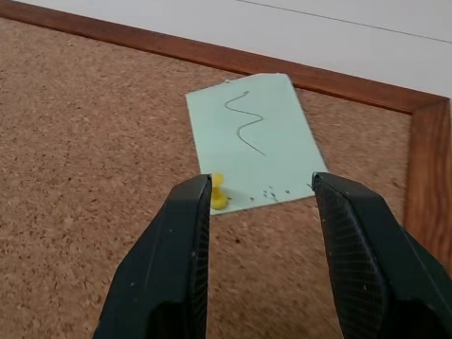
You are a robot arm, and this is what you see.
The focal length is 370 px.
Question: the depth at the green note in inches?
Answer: 6.5

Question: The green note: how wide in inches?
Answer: 2.1

